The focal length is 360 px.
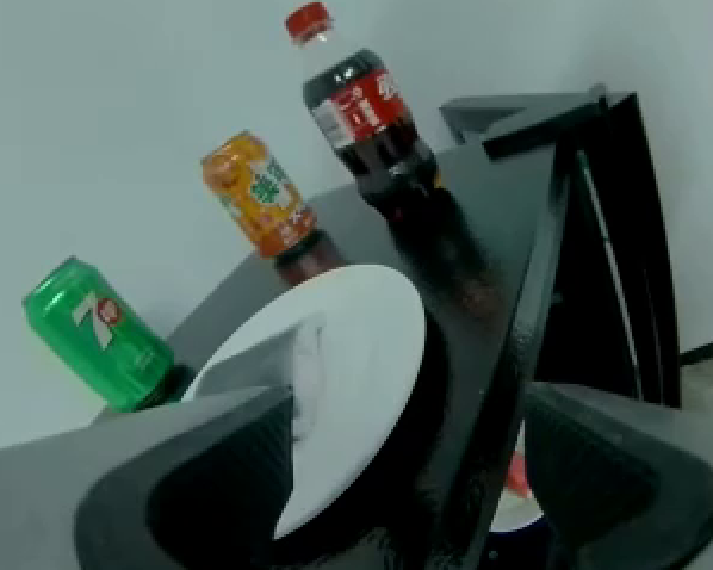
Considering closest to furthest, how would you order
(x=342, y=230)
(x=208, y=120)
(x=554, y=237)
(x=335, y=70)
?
(x=554, y=237) → (x=335, y=70) → (x=342, y=230) → (x=208, y=120)

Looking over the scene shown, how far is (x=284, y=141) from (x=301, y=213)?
359mm

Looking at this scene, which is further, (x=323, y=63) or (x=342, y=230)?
(x=342, y=230)

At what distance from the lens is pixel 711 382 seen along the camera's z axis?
0.769 meters

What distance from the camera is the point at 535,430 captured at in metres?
0.083

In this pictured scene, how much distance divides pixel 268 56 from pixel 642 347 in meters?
0.781

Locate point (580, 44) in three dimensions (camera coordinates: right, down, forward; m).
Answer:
(0.368, -0.393, 0.439)

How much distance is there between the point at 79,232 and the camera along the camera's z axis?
363mm

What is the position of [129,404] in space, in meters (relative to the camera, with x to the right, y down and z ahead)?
(-0.171, 0.094, 0.258)

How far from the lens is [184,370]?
0.279 m

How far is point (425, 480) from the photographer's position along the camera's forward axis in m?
0.107

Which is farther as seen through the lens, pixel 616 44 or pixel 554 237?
pixel 616 44

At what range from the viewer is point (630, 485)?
0.051 m

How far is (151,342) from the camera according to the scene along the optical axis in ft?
0.903

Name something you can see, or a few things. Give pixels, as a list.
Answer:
- plate [349,378]

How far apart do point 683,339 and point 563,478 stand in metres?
1.127

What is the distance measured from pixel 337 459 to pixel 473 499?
0.046 m

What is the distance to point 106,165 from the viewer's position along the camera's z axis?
394 mm
